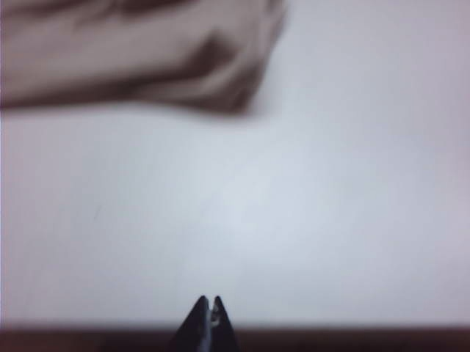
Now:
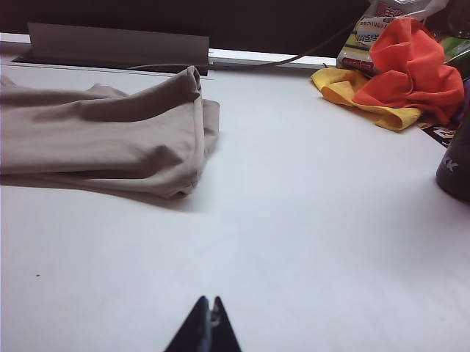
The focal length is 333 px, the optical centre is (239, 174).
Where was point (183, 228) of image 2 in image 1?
[247, 136]
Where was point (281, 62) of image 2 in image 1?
out of view
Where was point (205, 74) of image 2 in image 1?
out of view
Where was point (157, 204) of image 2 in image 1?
[215, 110]
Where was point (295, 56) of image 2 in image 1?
out of view
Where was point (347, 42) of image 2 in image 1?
out of view
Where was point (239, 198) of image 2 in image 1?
[314, 92]
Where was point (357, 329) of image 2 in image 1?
out of view
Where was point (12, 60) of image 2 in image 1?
out of view
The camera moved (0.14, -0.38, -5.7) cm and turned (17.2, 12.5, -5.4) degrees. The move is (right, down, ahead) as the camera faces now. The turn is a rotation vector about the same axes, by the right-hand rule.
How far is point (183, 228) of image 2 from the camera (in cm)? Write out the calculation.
In image 1: (247, 136)
Lens distortion: small
With the camera's turn undone = (247, 136) rotated by (-17.2, -12.5, 5.4) degrees = (172, 235)
Shift in x = 172 - 183 = -11 px
Pixels from centre = 172 - 239 = -67 px
Depth = (focal length * move right - pixels from centre * move ahead) / shift = (333 * 0.14 - (-67) * (-5.7)) / (-11) = (46.62 - 381.9) / (-11) = -335.28 / (-11) = 30.5 cm
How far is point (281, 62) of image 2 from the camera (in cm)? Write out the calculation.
In image 1: out of view, so can't triangulate
Estimated depth ~ 80.5 cm
